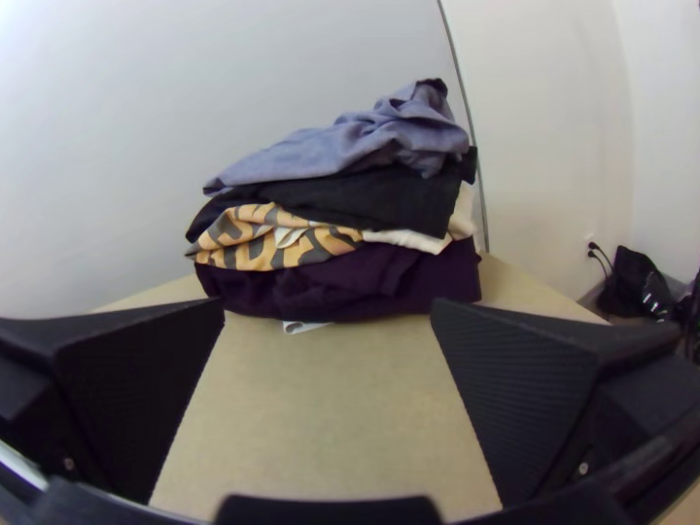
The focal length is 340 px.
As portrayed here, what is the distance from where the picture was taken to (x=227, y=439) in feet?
0.724

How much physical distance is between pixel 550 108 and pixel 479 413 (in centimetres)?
100.0

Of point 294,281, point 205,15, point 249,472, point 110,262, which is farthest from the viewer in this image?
point 110,262

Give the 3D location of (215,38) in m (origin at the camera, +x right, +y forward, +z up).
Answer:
(-0.254, 0.490, 0.420)

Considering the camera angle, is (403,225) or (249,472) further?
(403,225)

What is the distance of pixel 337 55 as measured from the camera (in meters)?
0.574

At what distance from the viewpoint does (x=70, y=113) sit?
1.454ft

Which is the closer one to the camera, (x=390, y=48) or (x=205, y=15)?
(x=205, y=15)

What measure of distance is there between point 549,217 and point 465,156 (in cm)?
80.8

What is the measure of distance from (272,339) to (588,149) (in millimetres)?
1141

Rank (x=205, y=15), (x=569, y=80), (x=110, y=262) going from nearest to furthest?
(x=205, y=15) < (x=110, y=262) < (x=569, y=80)

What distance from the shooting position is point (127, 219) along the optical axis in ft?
1.865

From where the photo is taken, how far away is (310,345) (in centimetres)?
30.7

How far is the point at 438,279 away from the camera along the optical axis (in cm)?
27.6

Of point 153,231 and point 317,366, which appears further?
point 153,231

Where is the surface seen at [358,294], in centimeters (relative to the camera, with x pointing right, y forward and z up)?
(0.7, 29.2, -2.8)

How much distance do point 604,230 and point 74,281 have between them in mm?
1738

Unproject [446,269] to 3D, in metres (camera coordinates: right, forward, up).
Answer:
(0.082, 0.276, -0.007)

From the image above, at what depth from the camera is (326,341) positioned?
1.007 feet

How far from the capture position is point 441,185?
0.275 metres

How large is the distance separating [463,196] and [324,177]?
13.1cm

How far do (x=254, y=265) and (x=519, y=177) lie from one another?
0.769m

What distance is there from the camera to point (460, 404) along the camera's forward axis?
0.680ft
